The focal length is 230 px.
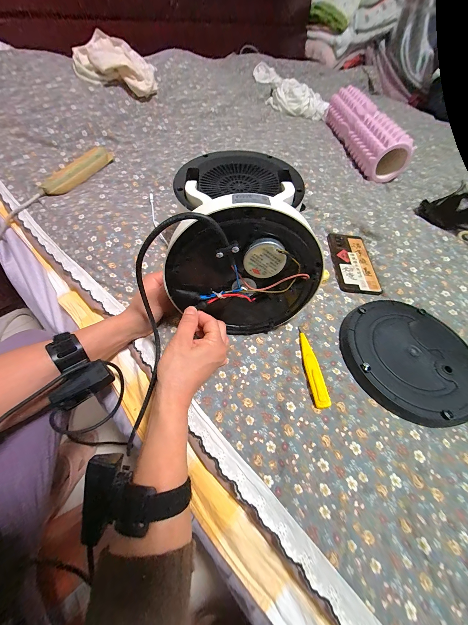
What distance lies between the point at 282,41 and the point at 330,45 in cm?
33.3

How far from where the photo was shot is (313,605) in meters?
0.247

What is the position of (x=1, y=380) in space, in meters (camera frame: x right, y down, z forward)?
(-0.278, 0.081, 0.279)

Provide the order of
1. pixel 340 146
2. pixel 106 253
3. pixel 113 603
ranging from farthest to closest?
pixel 340 146
pixel 106 253
pixel 113 603

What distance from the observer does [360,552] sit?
9.25 inches

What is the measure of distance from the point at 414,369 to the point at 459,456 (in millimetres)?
106

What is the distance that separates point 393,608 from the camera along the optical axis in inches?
8.55

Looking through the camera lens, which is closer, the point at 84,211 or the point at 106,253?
the point at 106,253

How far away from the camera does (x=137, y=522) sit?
0.210 meters

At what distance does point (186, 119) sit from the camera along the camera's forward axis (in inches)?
28.61

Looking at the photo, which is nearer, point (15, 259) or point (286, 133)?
point (15, 259)

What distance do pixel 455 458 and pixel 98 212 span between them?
2.252 ft

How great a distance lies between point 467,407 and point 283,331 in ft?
0.820

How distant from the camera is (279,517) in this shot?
259 mm

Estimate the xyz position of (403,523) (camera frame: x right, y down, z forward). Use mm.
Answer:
(180, 223, 248)

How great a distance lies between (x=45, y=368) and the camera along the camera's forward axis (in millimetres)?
300

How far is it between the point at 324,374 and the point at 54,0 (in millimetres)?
1288

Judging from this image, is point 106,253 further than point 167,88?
No

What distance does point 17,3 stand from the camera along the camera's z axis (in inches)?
25.45

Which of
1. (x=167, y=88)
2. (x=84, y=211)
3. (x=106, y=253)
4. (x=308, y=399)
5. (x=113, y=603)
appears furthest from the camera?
(x=167, y=88)

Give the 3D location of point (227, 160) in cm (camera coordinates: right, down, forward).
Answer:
(-1.1, -26.6, 40.9)

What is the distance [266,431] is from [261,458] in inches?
1.22

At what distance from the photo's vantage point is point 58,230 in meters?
0.466
